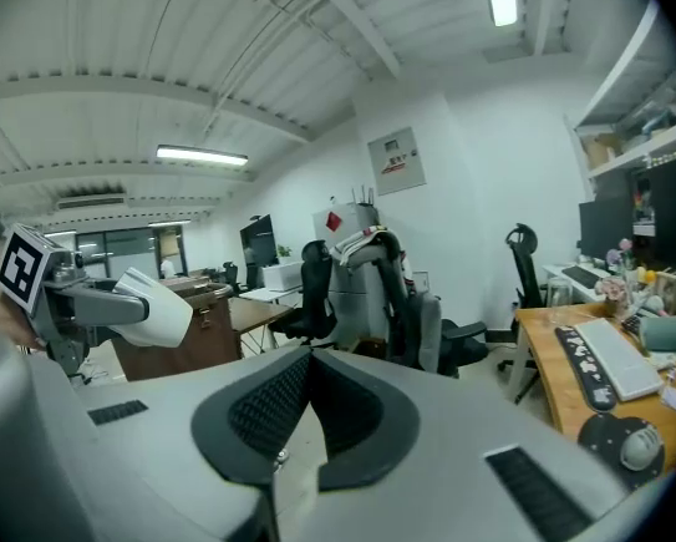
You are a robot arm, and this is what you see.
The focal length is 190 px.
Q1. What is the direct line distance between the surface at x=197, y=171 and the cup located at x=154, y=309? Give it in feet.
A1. 11.8

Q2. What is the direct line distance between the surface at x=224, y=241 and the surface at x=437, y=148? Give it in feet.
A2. 16.4

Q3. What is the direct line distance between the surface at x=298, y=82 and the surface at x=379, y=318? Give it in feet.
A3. 8.4

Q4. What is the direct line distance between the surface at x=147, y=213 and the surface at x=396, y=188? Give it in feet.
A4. 18.7

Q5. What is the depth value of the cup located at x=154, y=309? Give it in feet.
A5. 0.5

